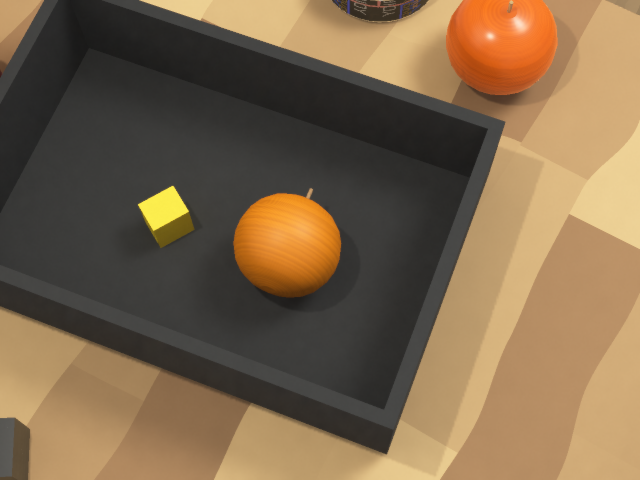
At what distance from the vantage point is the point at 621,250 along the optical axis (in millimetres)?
695

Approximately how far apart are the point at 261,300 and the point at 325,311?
0.136 ft

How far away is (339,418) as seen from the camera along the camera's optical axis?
0.605 metres

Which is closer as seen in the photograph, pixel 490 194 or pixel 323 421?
pixel 323 421

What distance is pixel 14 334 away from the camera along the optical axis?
67.9 cm

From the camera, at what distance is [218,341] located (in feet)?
2.207

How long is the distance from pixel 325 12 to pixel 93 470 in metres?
0.352

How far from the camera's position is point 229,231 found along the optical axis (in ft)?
2.296

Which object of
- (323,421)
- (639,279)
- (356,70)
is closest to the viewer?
(323,421)

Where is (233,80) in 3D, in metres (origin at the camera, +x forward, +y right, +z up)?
(0.713, -0.058, 0.106)

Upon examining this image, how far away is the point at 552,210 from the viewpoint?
0.706 metres

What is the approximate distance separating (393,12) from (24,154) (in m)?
0.269

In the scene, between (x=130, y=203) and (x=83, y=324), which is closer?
(x=83, y=324)

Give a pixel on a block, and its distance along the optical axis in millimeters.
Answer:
(166, 216), 671 millimeters

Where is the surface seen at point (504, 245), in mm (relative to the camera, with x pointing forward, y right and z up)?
(697, 120, -4)

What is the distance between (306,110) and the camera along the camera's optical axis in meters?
0.713

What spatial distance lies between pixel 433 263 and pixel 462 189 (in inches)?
2.21

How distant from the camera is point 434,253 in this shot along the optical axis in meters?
0.692
